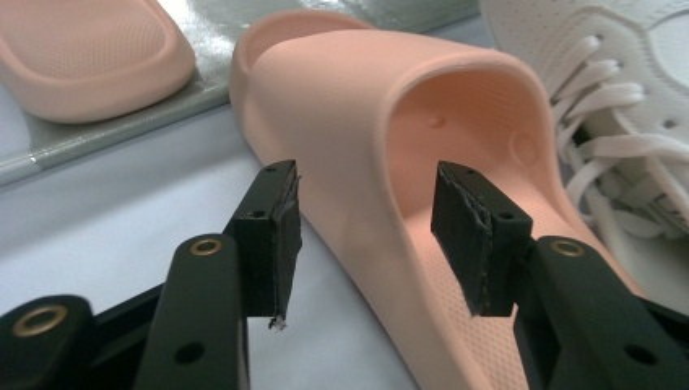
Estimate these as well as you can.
How far is the point at [320, 184] from where the picture was taken (mm)? Return JSON.
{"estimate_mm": 137}

From the point at [306, 28], how far is the point at [411, 106] (mm)? Return JSON.
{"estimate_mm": 73}

ok so the point at [306, 28] and the point at [382, 298], which one is further away from the camera in this shot
Return JSON.
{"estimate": "point at [306, 28]"}

Find the depth of the point at [189, 278]. Report lengths in mm. Return JSON.
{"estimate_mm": 64}

What depth does the camera see the point at [124, 54] at (mm)? Return JSON.
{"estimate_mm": 170}

Give the depth of the point at [411, 202] relative to the camera. Report lengths in mm. Return JSON.
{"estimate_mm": 165}

Estimate how far from the lens the point at [411, 106] is. Report lengths in mm. Return JSON.
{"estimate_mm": 178}

